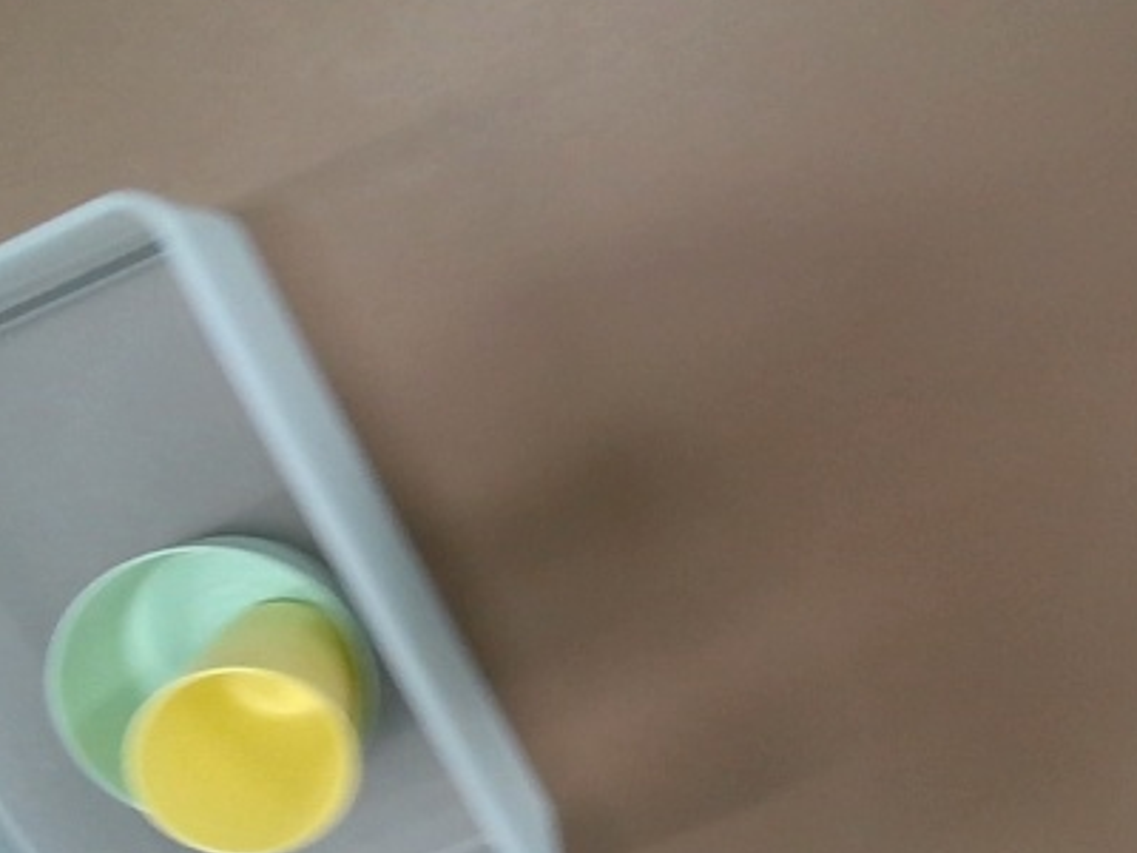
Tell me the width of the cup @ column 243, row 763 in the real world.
Best guess: 3.4 in.
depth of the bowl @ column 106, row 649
17.5 in from the camera.
